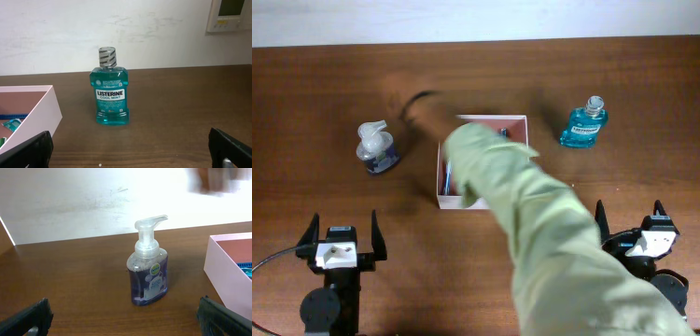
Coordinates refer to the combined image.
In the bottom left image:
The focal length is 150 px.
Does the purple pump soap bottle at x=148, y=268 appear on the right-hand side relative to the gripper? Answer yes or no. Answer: Yes.
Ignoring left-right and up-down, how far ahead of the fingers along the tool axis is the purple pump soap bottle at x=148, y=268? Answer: The along-axis distance from the fingertips to the purple pump soap bottle at x=148, y=268 works out to 14.8 centimetres.
